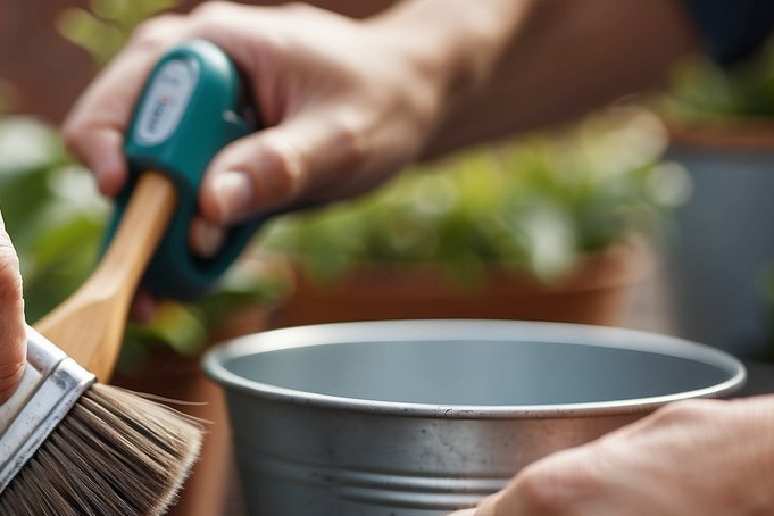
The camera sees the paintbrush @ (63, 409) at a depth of 24.7 inches.
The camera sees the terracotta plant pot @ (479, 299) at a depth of 39.6 inches.
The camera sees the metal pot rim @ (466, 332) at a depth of 30.6 inches.
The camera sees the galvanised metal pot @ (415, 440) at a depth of 25.3 inches.
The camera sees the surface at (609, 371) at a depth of 29.5 inches.
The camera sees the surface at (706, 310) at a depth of 47.6 inches.
